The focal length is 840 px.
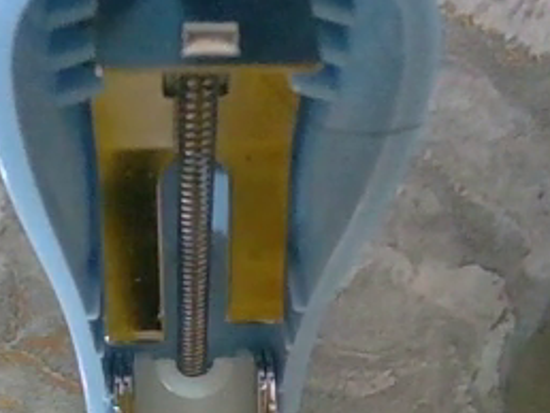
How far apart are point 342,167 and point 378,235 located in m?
0.04

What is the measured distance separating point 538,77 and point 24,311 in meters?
0.07

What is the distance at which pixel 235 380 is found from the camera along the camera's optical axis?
8.6 centimetres

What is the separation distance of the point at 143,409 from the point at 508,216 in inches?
2.03

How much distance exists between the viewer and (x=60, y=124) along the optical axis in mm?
65

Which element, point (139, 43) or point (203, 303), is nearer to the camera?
point (139, 43)

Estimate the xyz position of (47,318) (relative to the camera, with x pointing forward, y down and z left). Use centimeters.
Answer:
(9.9, 1.4, 2.8)

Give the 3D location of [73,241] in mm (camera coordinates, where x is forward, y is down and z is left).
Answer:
(70, 3, 17)

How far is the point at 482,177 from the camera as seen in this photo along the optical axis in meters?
0.10

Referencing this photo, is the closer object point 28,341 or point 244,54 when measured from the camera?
point 244,54

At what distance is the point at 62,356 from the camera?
0.328 ft

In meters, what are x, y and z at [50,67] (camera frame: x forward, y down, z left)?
(0.062, -0.010, 0.017)

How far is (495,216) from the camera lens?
0.348 feet

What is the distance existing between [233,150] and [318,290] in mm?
15

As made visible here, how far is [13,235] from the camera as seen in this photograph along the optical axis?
9.7cm

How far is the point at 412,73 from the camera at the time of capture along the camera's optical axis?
6.4 centimetres

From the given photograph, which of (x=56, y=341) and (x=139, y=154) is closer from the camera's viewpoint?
(x=139, y=154)

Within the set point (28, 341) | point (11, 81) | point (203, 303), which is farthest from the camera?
point (28, 341)

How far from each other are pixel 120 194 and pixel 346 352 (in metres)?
0.04

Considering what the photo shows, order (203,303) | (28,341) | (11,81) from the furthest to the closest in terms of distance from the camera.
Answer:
1. (28,341)
2. (203,303)
3. (11,81)

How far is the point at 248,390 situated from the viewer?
0.09 metres

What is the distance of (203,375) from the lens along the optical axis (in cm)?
8.5
